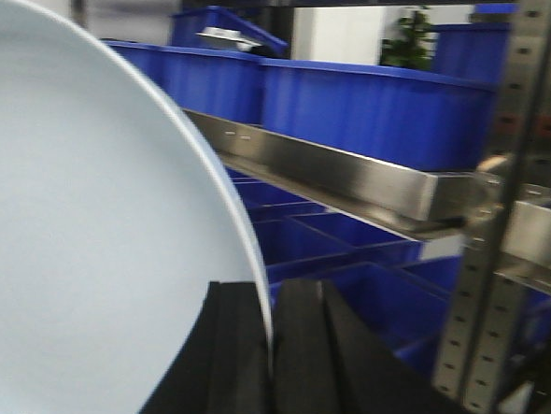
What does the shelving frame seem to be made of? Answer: Shiny silver metal
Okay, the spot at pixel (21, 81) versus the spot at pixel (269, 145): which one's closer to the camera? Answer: The spot at pixel (21, 81), it seems.
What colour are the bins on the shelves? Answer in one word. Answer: Blue
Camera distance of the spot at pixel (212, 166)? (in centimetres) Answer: 11.0 cm from the camera.
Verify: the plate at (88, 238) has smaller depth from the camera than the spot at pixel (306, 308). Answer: no
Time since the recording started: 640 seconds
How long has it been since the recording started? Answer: It has been 640 seconds since the recording started.
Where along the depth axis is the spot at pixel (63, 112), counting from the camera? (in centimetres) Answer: It's roughly 14.4 cm from the lens.
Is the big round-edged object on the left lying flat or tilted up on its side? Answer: It is tilted up on its side, facing the camera at an angle.
